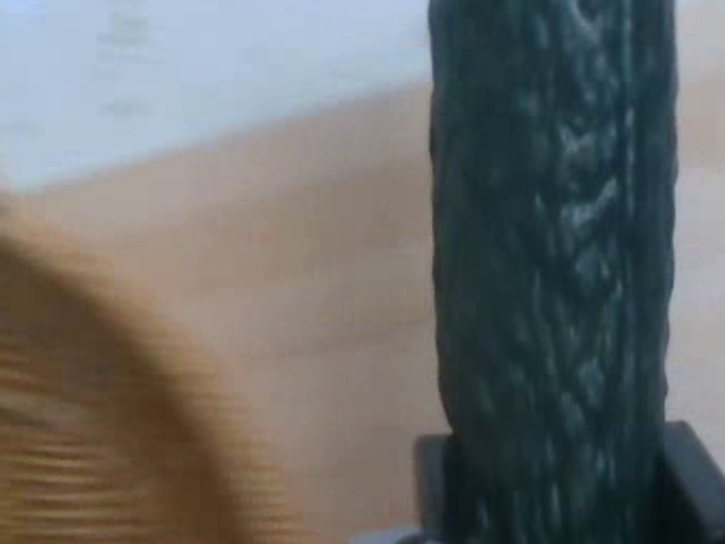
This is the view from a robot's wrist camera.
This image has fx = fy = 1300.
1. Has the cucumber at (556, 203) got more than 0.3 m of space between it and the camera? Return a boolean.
false
